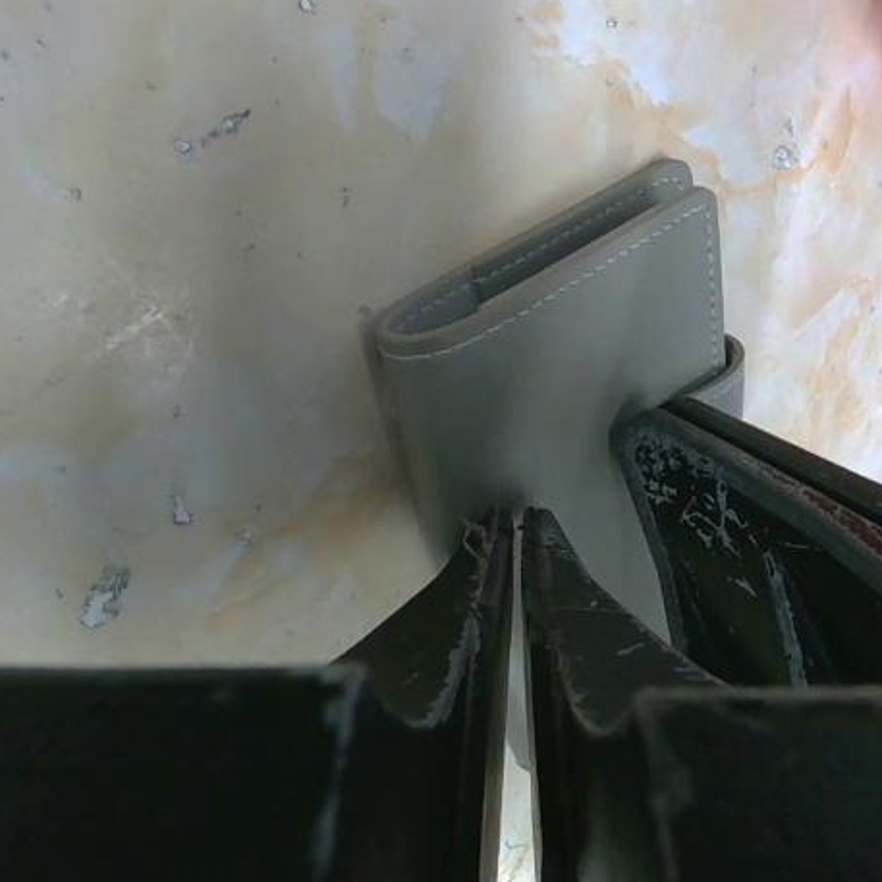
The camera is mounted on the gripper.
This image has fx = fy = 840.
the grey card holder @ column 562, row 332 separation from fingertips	3.6 cm.
